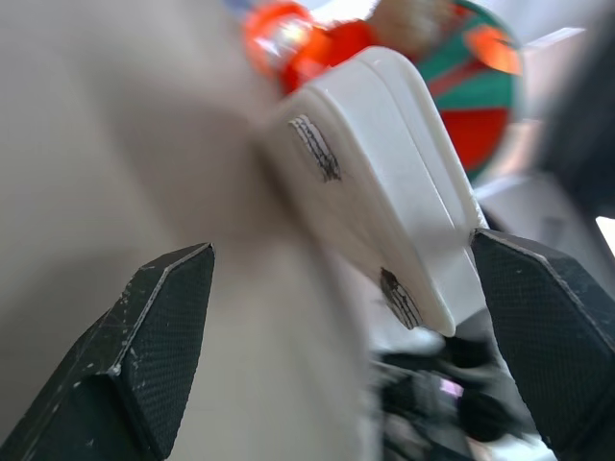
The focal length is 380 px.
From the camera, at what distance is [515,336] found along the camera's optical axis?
0.080 metres

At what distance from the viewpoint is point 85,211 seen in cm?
9.2

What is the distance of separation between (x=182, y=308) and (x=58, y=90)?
0.071m

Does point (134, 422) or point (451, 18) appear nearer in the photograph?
point (134, 422)

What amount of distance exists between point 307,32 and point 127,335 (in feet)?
1.383

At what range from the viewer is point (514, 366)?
79 mm

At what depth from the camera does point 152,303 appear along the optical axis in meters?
0.067

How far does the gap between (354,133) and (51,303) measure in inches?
3.09

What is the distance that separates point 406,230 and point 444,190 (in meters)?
0.015

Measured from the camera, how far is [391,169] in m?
0.101

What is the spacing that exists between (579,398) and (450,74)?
12.41 inches

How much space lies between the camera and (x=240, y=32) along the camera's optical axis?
13.48 inches

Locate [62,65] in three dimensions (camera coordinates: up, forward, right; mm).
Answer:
(47, 106, -69)

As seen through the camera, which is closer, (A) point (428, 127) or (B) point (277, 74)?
(A) point (428, 127)

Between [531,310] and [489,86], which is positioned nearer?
[531,310]

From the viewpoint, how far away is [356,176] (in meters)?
0.107

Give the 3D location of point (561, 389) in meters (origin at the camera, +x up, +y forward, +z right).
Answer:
(-0.028, 0.066, 0.044)

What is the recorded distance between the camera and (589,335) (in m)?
0.060

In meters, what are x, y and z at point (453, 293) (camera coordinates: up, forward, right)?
(-0.017, 0.106, 0.040)

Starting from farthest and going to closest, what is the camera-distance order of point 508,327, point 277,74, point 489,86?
point 277,74 → point 489,86 → point 508,327

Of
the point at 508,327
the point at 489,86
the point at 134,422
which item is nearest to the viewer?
the point at 134,422

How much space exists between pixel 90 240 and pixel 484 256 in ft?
0.315

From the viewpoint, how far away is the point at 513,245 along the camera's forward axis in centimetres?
8.5
